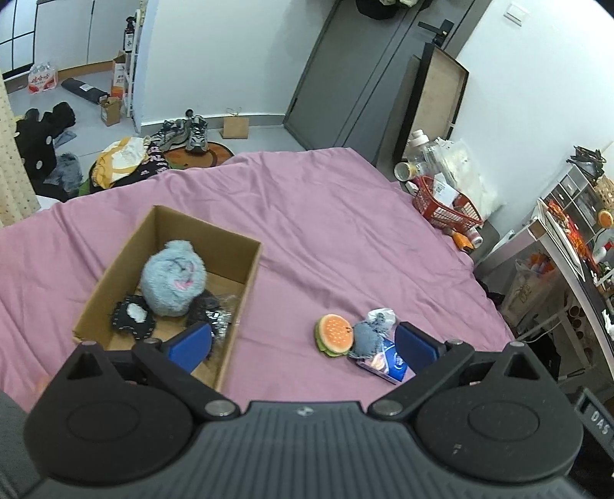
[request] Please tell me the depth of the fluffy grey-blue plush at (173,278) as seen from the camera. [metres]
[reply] 0.290 m
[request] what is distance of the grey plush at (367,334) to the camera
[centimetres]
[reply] 35.9 cm
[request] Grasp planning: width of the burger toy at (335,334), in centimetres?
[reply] 5.1 cm
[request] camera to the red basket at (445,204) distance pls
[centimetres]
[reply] 68.3 cm
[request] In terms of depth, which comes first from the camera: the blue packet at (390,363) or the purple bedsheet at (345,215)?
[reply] The blue packet
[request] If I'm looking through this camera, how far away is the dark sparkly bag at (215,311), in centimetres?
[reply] 28.6 cm
